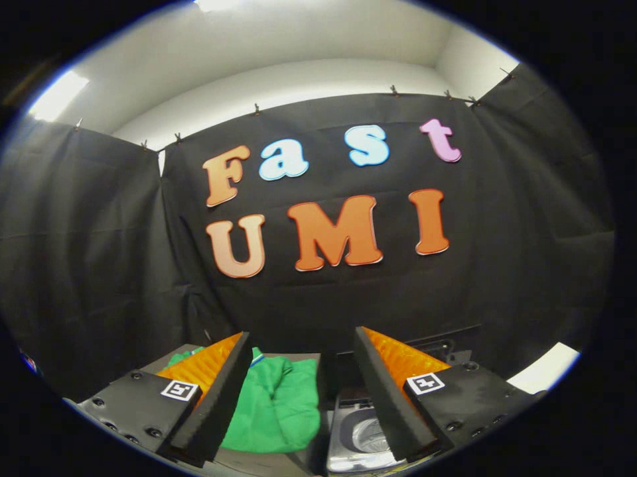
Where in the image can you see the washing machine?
[358,437]

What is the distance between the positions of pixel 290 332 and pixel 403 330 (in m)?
0.568

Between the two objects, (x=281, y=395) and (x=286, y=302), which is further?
(x=286, y=302)

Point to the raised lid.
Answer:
[355,375]

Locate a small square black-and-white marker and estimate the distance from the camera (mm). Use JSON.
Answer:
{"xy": [180, 390], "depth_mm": 51}

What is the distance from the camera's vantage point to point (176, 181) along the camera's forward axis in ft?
3.769

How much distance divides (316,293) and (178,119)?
176.6cm

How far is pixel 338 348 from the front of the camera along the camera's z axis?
3.145 feet

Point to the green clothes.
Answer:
[275, 405]

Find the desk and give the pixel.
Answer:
(242, 460)

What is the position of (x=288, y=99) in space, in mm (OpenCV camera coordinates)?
(-160, -1000, 1082)

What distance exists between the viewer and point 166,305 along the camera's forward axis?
0.920 m

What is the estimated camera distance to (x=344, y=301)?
948mm

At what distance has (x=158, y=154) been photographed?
44.83 inches

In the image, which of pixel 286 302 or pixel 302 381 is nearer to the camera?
pixel 302 381

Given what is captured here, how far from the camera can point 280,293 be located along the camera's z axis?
3.317 ft

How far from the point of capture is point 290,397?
0.909ft

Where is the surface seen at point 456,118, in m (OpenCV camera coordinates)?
(0.787, -0.774, 0.842)

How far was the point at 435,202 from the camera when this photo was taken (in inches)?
34.22

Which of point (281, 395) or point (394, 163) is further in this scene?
point (394, 163)

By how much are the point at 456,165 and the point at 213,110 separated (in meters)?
1.569

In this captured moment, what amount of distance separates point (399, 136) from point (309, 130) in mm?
454
